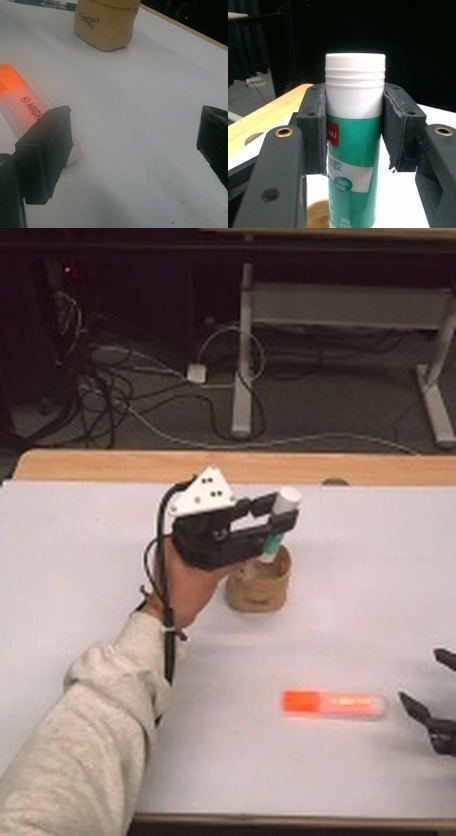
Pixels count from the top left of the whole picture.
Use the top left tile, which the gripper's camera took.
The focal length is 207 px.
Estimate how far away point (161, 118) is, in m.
0.202
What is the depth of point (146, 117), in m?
0.199
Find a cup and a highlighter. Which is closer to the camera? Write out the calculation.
Cup: at (106, 24), depth ≈ 25.4 cm
Highlighter: at (15, 98), depth ≈ 16.0 cm
Compare the depths: 16.0 < 25.4
Closer to the camera: highlighter
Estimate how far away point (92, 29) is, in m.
0.265
